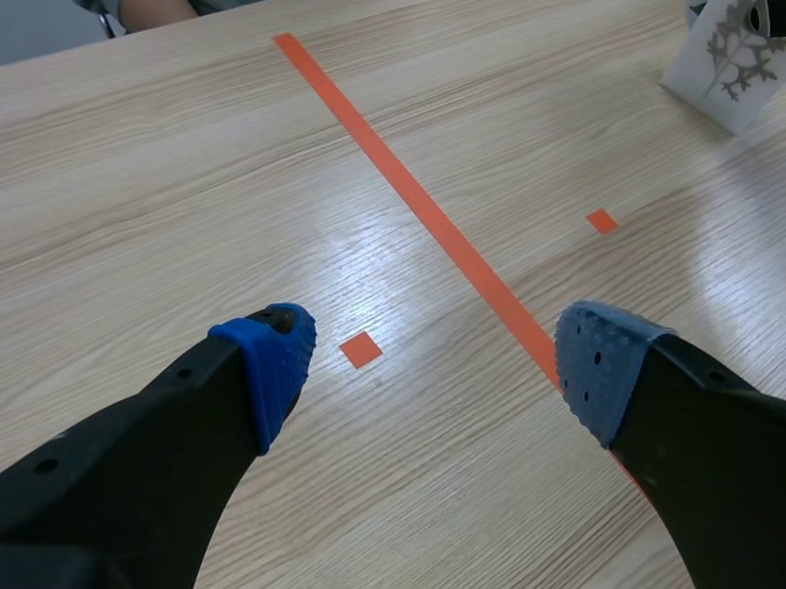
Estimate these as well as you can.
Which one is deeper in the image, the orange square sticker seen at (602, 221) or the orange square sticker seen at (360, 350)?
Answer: The orange square sticker seen at (602, 221).
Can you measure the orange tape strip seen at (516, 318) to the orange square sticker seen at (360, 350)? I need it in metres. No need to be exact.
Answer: 0.11 m.
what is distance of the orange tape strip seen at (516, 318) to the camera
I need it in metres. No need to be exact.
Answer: 0.32 m.
